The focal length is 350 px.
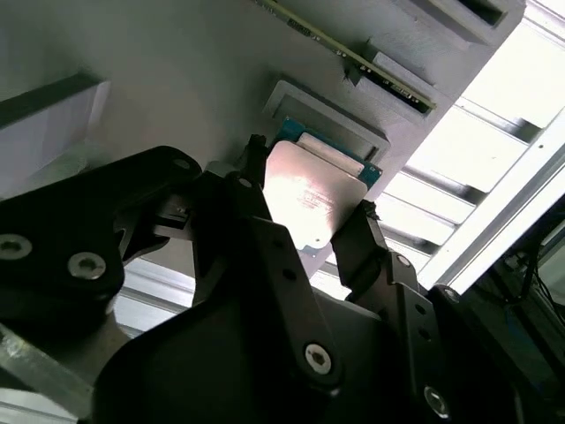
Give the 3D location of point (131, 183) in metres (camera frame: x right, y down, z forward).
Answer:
(-0.038, -0.007, 0.089)

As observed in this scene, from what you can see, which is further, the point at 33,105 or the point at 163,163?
the point at 33,105

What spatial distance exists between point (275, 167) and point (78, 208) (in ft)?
0.254

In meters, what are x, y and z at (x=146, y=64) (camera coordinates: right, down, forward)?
(-0.060, -0.065, 0.156)

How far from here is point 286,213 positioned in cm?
14.8

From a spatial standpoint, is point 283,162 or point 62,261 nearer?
point 62,261

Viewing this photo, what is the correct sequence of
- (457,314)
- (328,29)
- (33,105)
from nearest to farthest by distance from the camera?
(457,314), (33,105), (328,29)

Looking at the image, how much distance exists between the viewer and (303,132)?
13.4cm

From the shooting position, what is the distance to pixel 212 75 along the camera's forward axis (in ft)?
0.516

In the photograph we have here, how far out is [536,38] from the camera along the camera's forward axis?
0.490ft

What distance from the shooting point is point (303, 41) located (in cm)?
14.8

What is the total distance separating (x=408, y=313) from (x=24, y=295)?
81 mm

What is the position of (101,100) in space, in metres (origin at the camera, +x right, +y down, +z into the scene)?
(-0.083, -0.051, 0.161)

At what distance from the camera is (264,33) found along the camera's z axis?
147 mm

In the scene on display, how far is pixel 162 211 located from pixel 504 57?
0.521ft

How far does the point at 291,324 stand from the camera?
0.065 meters

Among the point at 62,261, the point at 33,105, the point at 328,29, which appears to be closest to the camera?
the point at 62,261

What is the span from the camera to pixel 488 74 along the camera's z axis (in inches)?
6.21

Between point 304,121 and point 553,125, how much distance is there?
0.407ft

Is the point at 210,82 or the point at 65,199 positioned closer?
the point at 65,199

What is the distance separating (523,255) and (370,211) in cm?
128.6

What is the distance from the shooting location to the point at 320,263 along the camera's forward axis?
21.1 centimetres

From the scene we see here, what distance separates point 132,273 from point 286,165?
151mm
